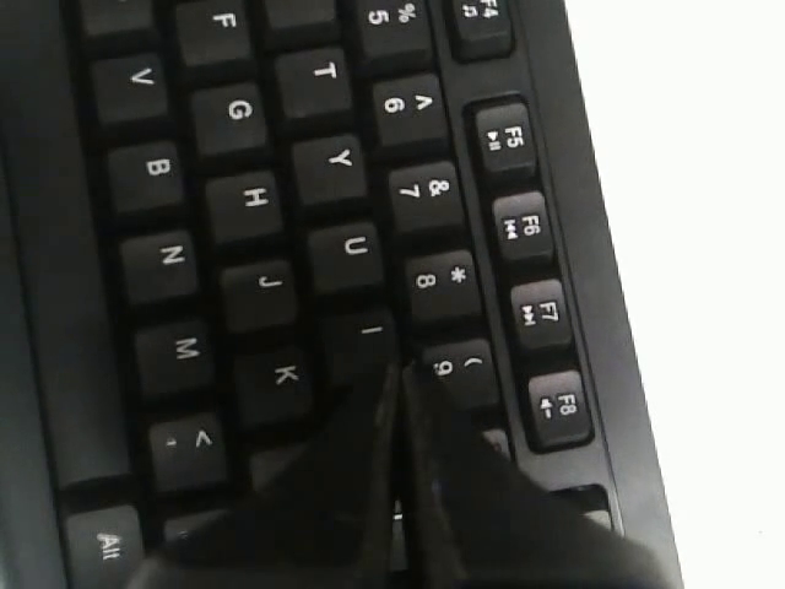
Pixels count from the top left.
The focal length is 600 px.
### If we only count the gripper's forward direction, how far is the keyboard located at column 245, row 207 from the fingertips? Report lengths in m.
0.024 meters

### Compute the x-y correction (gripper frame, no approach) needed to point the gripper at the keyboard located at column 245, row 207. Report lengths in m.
left by 0.032 meters, up by 0.041 meters

